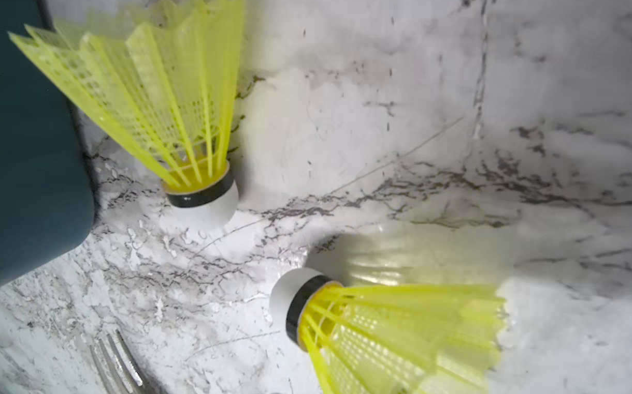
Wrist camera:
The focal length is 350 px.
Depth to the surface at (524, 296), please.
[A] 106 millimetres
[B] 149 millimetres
[A]
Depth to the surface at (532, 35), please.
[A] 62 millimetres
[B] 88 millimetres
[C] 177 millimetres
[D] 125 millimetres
[B]
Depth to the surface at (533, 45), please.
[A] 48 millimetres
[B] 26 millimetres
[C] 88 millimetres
[C]
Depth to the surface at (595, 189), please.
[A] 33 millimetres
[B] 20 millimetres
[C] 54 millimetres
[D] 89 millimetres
[D]
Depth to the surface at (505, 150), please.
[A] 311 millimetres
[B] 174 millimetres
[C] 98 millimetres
[C]
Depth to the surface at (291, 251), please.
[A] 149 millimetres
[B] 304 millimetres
[A]
